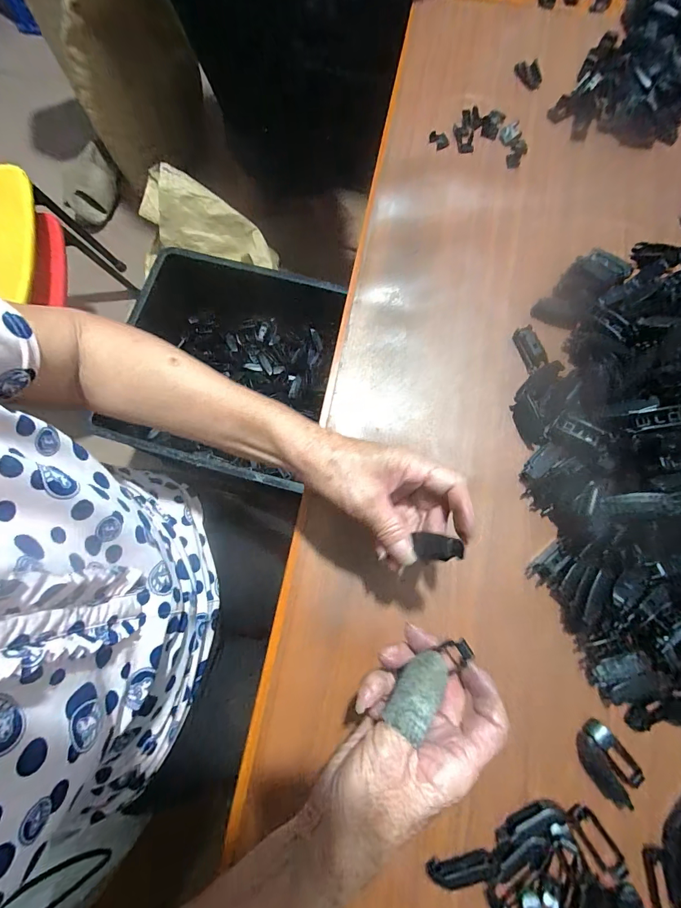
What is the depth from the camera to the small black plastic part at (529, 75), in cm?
49.7
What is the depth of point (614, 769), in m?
0.30
